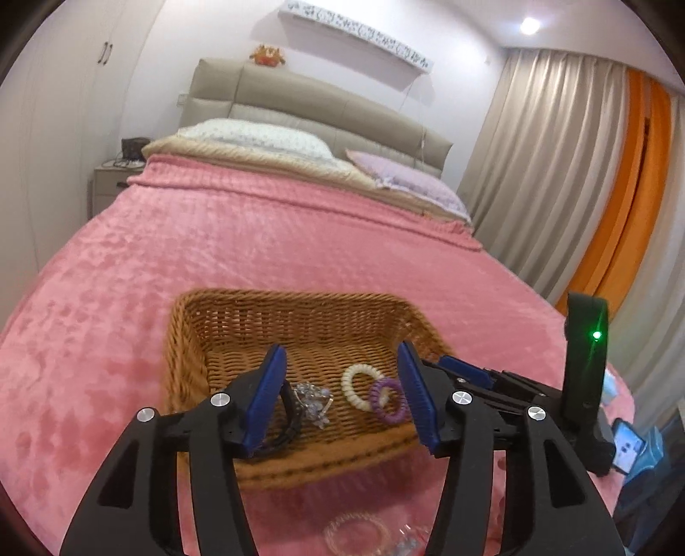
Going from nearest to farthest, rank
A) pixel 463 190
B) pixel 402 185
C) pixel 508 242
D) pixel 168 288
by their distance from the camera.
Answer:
pixel 168 288, pixel 402 185, pixel 508 242, pixel 463 190

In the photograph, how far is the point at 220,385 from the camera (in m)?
0.211

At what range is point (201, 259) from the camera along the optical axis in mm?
392

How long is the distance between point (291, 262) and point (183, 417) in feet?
1.401

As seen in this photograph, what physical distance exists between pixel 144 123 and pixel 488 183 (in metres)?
2.747

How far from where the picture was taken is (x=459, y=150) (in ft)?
6.770

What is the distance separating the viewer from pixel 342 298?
12.26 inches

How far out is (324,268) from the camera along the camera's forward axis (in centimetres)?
50.6

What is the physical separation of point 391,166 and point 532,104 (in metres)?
1.641

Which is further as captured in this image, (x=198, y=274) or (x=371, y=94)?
(x=371, y=94)

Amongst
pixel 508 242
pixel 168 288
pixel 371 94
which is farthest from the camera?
pixel 508 242

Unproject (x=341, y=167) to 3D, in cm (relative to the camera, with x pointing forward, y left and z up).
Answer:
(111.5, 0.6, 49.4)

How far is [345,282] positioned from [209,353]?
290mm

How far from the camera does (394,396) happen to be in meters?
0.255

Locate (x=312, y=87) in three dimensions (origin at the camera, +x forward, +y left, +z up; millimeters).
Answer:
(1300, 183, 1162)

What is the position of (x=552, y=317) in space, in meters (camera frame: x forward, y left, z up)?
(0.812, -0.853, -0.156)

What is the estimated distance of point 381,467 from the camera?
0.197 metres

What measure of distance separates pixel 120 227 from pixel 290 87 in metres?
1.359

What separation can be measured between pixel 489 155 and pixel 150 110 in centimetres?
269.5

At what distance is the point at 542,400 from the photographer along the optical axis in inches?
5.21

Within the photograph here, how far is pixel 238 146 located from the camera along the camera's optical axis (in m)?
0.900

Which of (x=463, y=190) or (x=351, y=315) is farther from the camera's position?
(x=463, y=190)

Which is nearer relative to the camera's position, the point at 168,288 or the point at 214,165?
the point at 168,288
